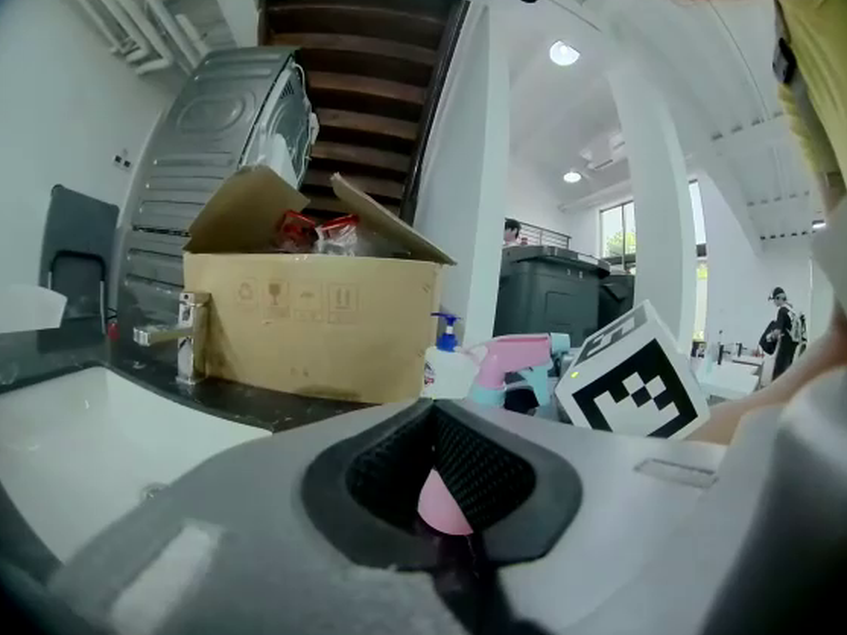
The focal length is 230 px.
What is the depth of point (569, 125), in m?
3.894
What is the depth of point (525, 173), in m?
5.937
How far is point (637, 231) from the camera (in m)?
0.861
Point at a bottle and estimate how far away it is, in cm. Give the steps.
Position in the image: (449, 369)
Edge pixels: (426, 354), (471, 359)
Size in pixels = sqrt((471 - 426)^2 + (359 - 354)^2) = 45 px
True size: about 6.6 cm
Distance from the camera = focal length * true size / size in pixels = 230 * 6.6 / 45 = 33.7 cm
